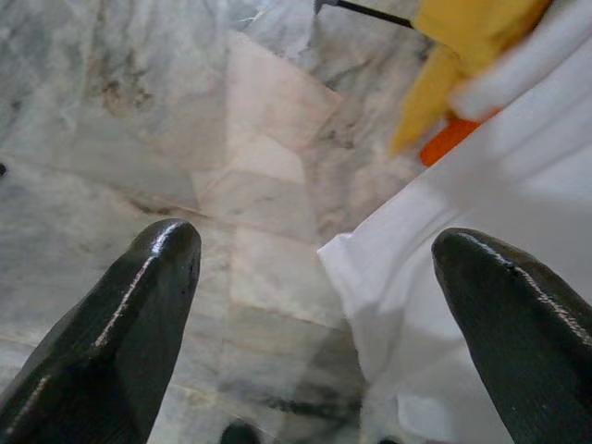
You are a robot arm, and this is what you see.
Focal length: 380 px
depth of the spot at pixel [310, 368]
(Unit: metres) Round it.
About 0.68 metres.
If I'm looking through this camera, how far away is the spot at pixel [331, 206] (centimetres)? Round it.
About 80 centimetres.
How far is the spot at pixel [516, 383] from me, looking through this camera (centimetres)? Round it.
About 7 centimetres.
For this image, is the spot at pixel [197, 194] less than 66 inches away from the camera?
Yes.
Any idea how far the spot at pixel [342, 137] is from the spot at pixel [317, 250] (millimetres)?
About 282 millimetres.
